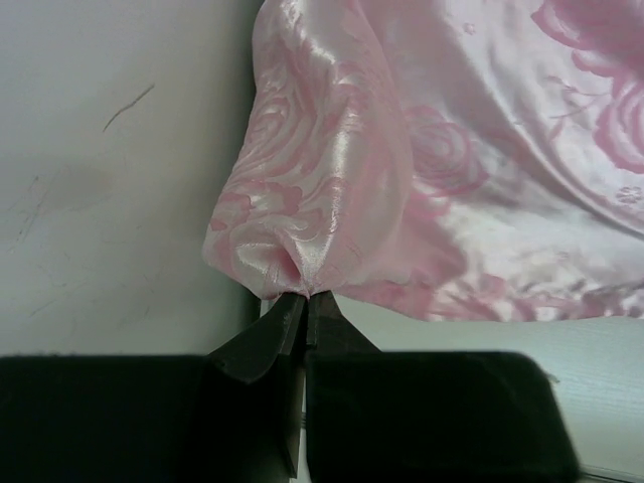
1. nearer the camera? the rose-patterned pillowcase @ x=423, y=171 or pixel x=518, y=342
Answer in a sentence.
Looking at the rose-patterned pillowcase @ x=423, y=171 and pixel x=518, y=342, the camera sits closer to the rose-patterned pillowcase @ x=423, y=171.
